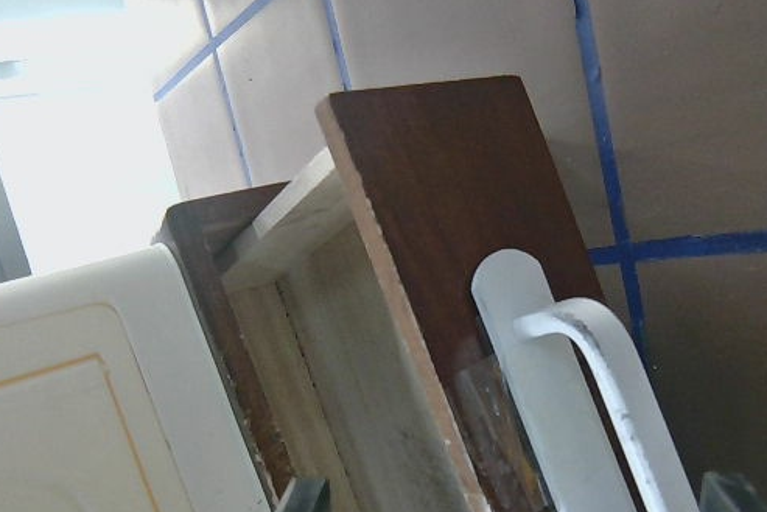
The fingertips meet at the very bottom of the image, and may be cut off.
Say whether the handle at (576, 413) is left of the gripper. Return a boolean.
false

How far forward until the jaws are level with the handle at (576, 413)? Measure in cm. Answer in a sentence.
In the gripper's forward direction, the gap from the tips to the handle at (576, 413) measures 6.6 centimetres.

